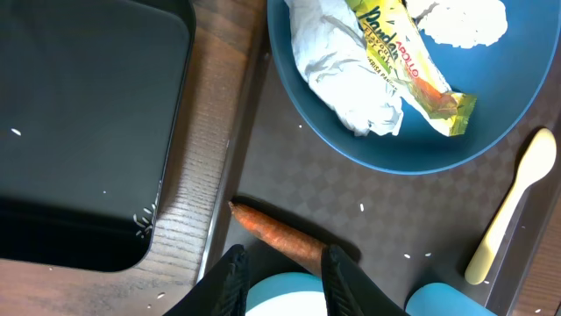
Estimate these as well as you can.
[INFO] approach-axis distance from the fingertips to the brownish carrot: 3.9 in.
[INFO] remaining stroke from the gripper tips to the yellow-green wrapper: 6.0 in.
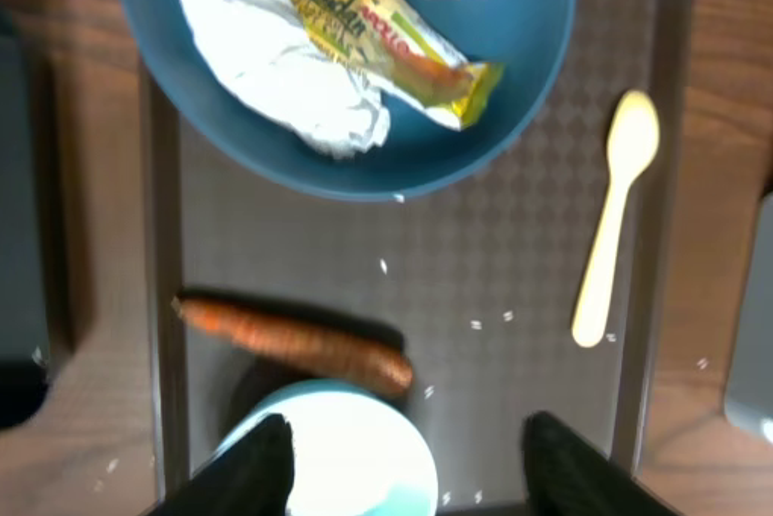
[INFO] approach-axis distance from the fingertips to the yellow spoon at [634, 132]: 9.2 in.
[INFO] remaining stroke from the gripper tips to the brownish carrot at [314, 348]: 5.6 in.
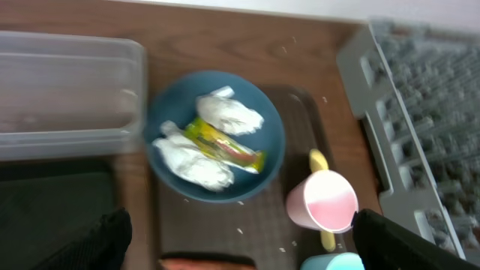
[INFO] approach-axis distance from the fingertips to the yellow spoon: 11.0 in.
